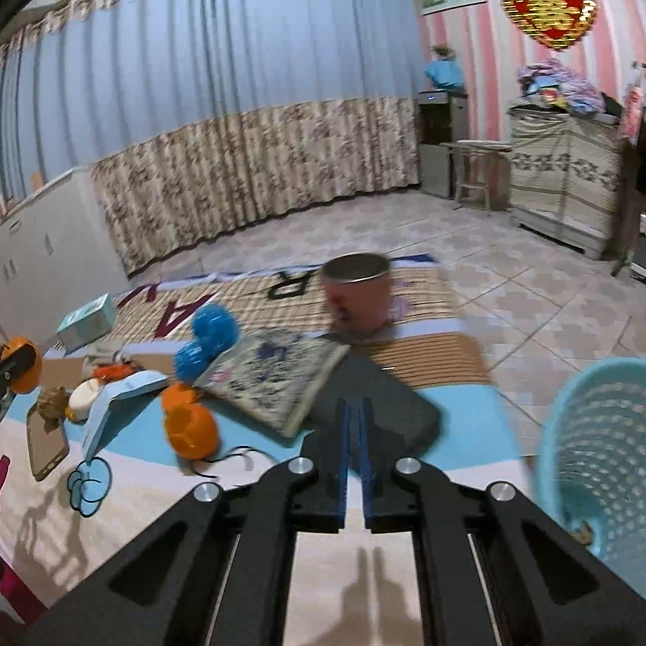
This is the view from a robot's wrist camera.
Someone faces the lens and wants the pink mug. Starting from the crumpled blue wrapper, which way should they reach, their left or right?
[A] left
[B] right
A

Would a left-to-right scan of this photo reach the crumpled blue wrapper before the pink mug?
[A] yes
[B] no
A

